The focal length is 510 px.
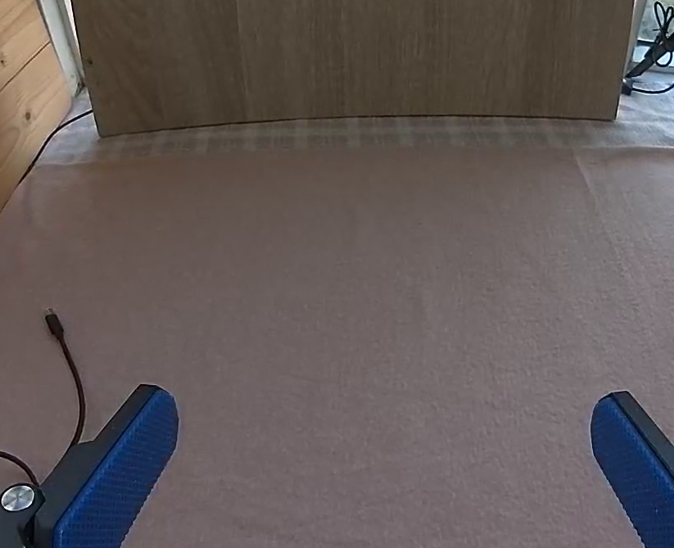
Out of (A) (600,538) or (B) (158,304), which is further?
(B) (158,304)

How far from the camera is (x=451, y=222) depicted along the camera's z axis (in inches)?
14.70

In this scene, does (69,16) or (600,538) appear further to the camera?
(69,16)

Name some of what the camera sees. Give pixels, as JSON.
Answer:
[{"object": "cable", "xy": [60, 337]}]

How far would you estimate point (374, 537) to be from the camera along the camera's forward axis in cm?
23.6

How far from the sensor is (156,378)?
306 millimetres

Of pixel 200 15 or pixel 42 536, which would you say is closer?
pixel 42 536

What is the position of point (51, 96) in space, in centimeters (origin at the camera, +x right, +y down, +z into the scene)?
(-34.4, -20.1, 50.2)

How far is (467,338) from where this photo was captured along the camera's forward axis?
12.14 inches

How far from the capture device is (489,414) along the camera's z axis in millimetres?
274

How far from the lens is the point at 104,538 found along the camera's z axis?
75 mm

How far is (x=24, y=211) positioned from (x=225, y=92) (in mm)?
233

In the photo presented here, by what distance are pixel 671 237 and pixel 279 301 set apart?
31.5 cm

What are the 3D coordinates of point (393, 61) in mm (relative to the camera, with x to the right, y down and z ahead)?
(50, -197, 436)

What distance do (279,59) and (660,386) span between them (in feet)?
1.36

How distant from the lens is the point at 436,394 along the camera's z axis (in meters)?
0.29

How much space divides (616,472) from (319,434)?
0.20 m

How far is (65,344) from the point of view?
324 mm
